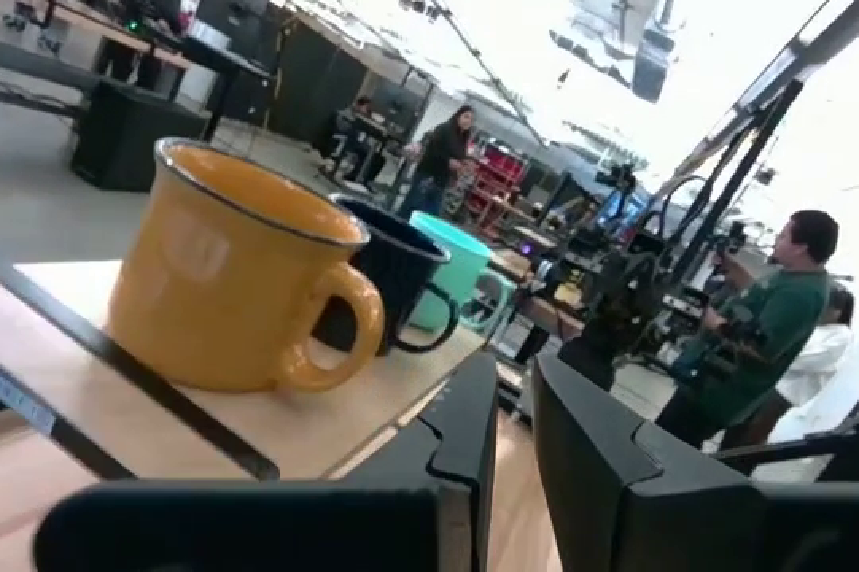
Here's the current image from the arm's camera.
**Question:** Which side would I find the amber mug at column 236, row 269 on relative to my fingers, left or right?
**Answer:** I'm going with left.

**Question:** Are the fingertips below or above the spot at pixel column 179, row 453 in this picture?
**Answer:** In the picture, the fingertips are above the spot at pixel column 179, row 453.

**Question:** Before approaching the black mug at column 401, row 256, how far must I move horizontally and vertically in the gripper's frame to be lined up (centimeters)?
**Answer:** Move the gripper 6.0 centimetres left and 4.3 centimetres down.

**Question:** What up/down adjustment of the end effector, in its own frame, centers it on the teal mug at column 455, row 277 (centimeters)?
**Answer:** The gripper's vertical error to the teal mug at column 455, row 277, expressed in its own frame, is 9.6 centimetres down.

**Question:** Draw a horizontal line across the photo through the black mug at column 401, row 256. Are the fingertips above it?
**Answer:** No.

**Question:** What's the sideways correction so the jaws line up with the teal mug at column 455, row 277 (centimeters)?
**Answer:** It comes to 2.9 centimetres left.

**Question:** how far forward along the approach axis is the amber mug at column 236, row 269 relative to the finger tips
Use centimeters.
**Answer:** Looks like 12.4 centimetres.

